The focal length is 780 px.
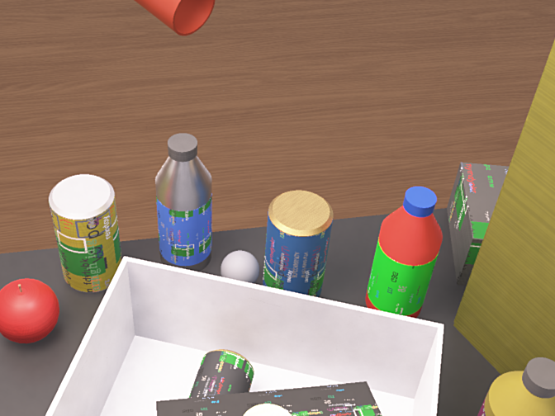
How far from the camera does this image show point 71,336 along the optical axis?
80.9 cm

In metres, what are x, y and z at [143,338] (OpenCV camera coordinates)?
(-0.140, 0.136, 0.809)

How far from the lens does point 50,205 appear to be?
77.7cm

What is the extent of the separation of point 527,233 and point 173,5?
458mm

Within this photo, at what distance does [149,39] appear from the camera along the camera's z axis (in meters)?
2.624

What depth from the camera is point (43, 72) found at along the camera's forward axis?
2.453 meters

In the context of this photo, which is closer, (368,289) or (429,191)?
(429,191)

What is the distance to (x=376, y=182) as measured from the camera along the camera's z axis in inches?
85.60

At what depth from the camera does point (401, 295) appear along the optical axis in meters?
0.813

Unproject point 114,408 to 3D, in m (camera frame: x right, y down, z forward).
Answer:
(-0.157, 0.193, 0.749)

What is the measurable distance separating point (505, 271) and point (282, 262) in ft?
0.714

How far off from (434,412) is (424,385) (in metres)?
0.078

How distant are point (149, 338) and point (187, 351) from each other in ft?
0.138

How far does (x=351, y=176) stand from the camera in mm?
2185

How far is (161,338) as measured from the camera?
0.804 meters

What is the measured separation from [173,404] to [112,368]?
105 millimetres

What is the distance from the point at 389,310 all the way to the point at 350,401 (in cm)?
17.2

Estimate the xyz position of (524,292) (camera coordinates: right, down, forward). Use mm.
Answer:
(230, 79, 735)

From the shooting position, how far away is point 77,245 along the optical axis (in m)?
0.794
